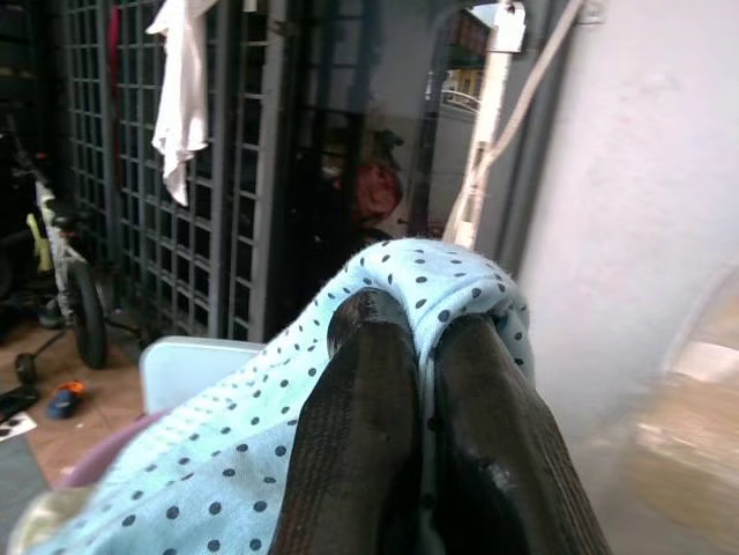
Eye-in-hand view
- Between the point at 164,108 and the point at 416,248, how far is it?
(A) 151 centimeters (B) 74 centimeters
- A
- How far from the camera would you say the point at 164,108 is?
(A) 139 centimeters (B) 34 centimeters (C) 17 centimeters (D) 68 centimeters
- A
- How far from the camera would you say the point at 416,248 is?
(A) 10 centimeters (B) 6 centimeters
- A
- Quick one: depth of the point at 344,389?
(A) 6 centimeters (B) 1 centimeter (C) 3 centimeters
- A
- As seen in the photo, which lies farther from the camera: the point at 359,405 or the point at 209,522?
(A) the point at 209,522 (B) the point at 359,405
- A
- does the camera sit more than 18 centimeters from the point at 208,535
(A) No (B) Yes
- A
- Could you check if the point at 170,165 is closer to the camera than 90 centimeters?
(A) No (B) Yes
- A
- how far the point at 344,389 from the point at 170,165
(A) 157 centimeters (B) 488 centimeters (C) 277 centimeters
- A
